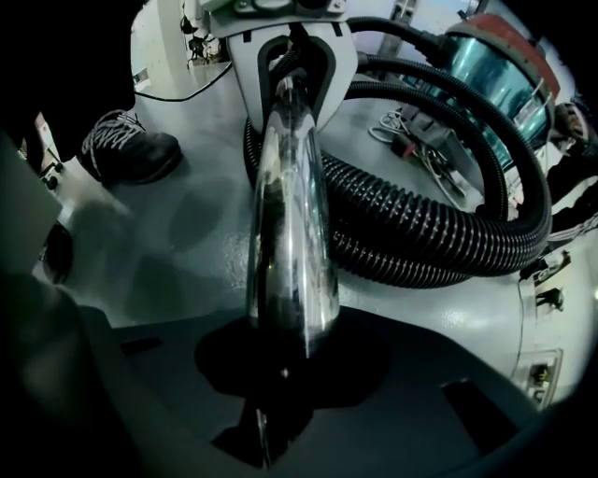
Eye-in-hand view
So how far is point <409, 184> from point <165, 268>? Answer in mm.
407mm
What's the depth to point <222, 269>? Answer in mm.
135mm
Compare the depth of point <337, 123> and point <409, 184>; which is closer to the camera?
Point <409, 184>
For the log: distance between point <206, 157> and point <370, 136>? Answer in mm.
350mm
I'd like the distance from the camera to point <165, 268>. Answer in mm.
129mm
Could you estimate how far point <226, 271> is from the camera? Answer in mm.
134mm
Camera-wise, point <206, 157> or point <370, 136>, which is closer?
Point <206, 157>
